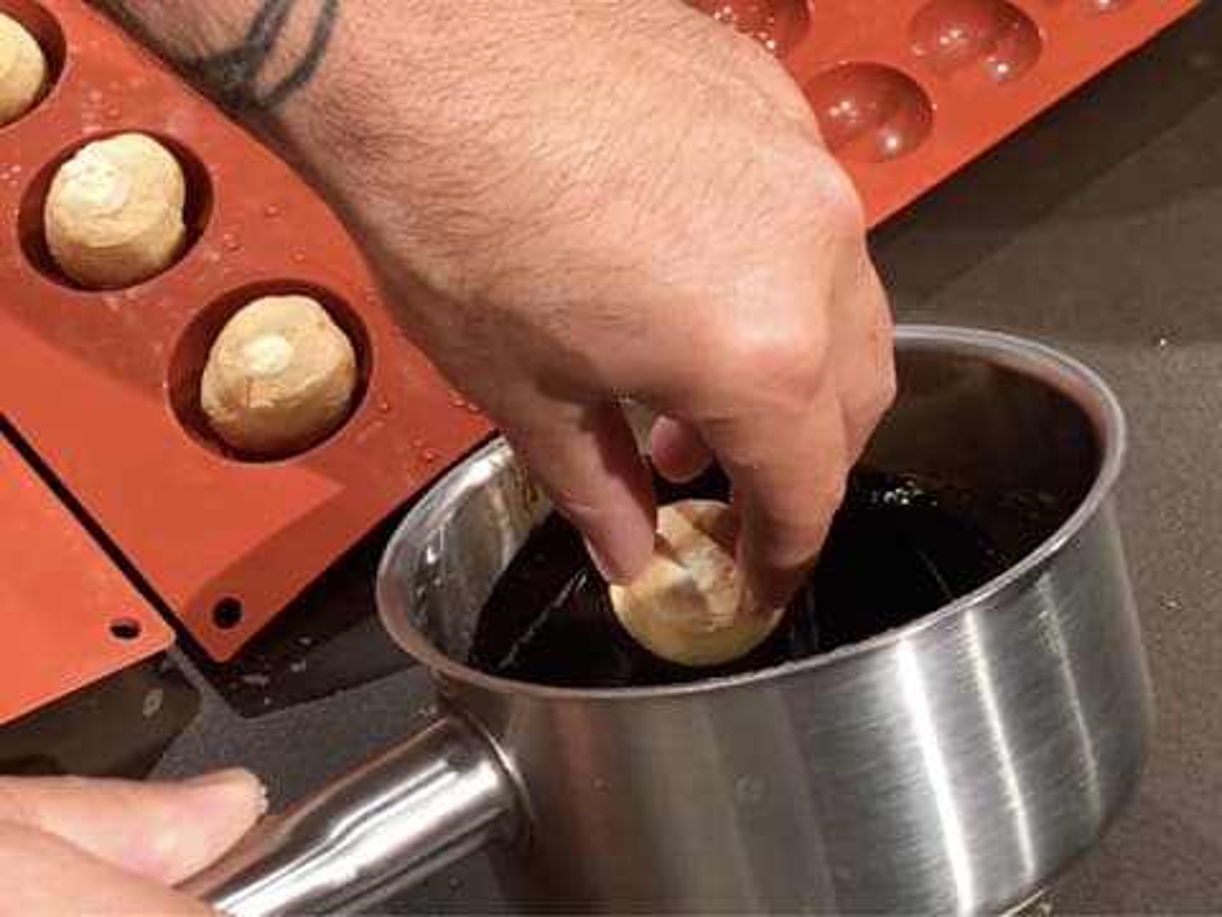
Q1. camera to the silicone mold cavity located at (212, 327) distance pls
A1. 28 in

Q2. What's the grasp width for the silicone mold cavity located at (212, 327)?
A2. 2 in

